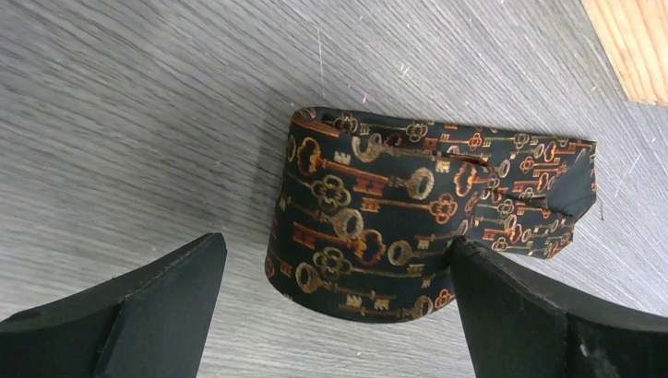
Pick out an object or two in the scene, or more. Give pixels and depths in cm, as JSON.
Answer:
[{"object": "tabletop", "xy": [94, 108], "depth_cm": 12.4}]

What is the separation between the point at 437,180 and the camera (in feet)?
0.392

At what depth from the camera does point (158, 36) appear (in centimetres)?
12.5

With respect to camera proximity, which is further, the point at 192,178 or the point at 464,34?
the point at 464,34

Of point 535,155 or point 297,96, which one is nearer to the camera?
point 297,96

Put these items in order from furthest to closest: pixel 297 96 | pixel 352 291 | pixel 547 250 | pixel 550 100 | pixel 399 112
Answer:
pixel 547 250 → pixel 550 100 → pixel 399 112 → pixel 297 96 → pixel 352 291

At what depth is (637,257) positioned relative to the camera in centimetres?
37.8

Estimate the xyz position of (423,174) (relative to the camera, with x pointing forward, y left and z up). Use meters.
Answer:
(0.117, -0.027, 0.004)

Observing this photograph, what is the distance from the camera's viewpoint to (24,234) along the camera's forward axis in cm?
12.6

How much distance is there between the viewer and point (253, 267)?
17.1 centimetres

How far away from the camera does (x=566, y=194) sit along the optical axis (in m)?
0.262

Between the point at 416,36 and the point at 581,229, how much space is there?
8.92 inches

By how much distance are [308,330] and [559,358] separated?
143 mm

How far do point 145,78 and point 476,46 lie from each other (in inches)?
5.70

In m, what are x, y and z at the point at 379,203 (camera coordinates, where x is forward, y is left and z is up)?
(0.119, -0.014, -0.004)

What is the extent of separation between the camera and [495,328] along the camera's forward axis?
104 millimetres

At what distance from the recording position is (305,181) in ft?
0.407

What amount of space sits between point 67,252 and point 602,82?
0.297m
